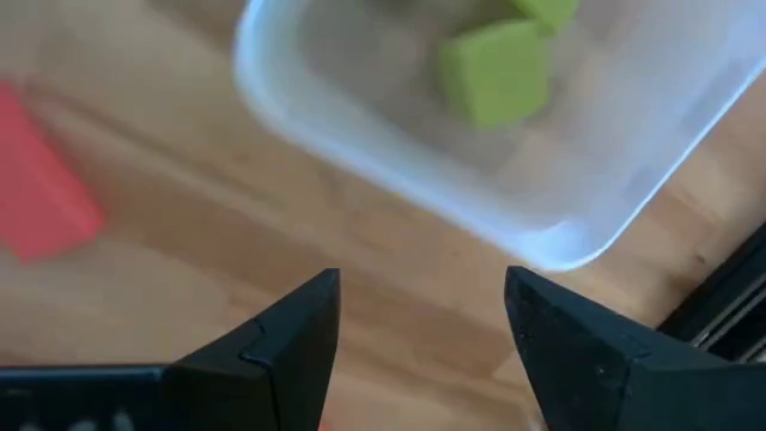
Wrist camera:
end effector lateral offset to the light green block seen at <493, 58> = right by 29 millimetres
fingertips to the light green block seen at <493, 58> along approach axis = 65 millimetres
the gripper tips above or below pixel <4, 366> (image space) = above
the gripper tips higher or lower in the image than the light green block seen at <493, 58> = lower
